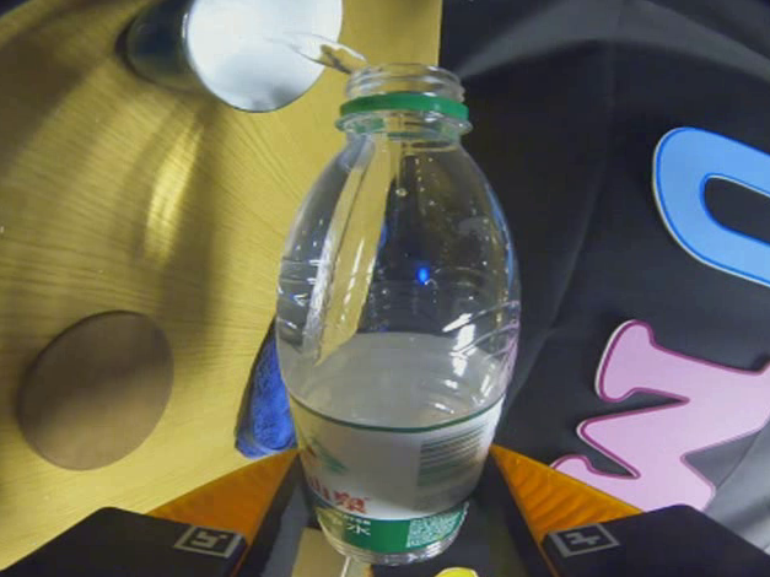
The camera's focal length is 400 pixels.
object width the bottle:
6 cm.
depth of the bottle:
9 cm.
